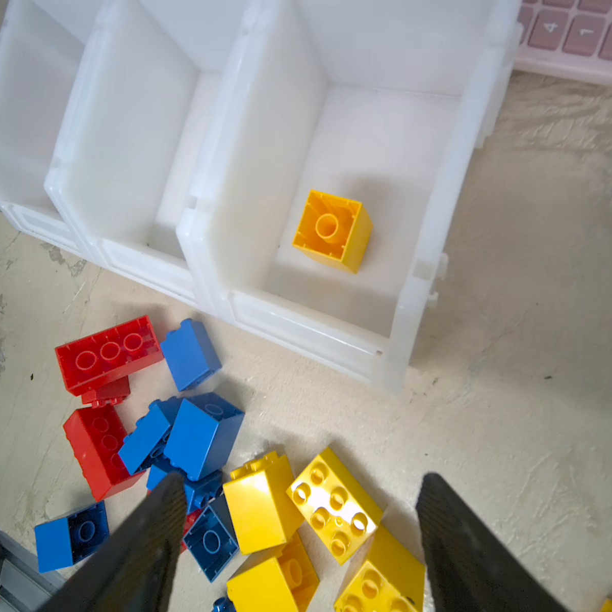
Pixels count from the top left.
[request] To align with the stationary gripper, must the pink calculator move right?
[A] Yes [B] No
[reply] [B]
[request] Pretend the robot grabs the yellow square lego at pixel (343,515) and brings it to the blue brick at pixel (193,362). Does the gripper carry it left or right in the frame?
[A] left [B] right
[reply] [A]
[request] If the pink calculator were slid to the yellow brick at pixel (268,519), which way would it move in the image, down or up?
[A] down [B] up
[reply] [A]
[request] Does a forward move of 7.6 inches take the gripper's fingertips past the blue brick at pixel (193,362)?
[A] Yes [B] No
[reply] [A]
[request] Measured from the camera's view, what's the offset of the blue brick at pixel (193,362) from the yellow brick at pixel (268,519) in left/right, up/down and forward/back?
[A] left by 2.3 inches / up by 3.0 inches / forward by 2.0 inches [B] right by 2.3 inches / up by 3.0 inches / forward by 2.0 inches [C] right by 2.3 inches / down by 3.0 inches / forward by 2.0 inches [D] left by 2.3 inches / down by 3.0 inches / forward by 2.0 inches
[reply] [A]
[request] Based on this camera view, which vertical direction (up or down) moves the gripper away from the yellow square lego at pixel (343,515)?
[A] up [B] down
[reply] [A]
